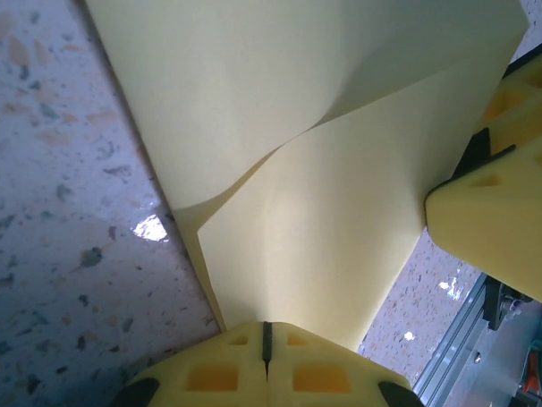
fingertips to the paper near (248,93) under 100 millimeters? Yes.
